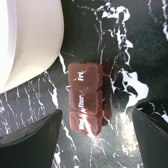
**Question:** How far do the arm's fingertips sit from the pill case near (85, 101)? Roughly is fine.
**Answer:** Around 14 mm

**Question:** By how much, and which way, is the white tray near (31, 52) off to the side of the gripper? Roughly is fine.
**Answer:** Left: 62 mm

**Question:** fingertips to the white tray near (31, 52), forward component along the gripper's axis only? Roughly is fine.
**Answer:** Around 25 mm

